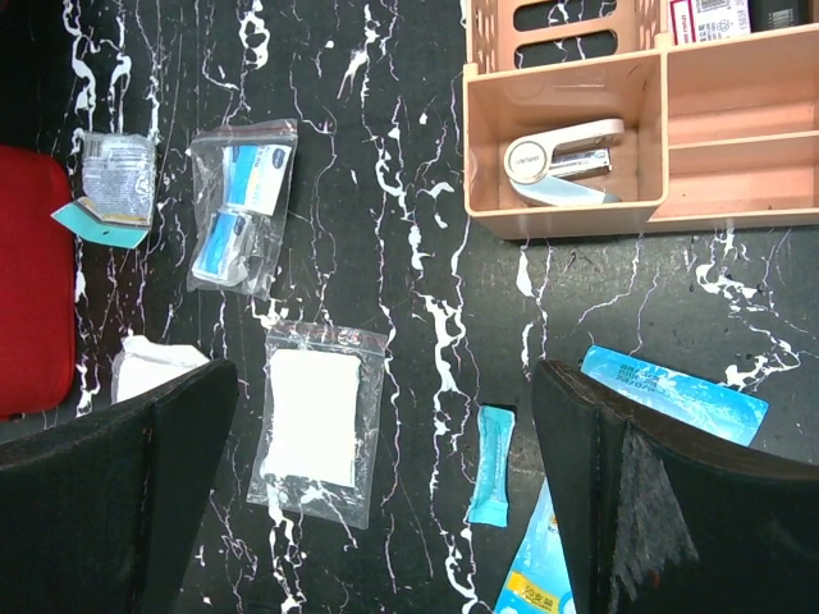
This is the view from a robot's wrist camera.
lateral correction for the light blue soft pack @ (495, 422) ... 6.1 cm right
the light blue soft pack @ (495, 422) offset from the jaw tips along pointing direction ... 6.1 cm
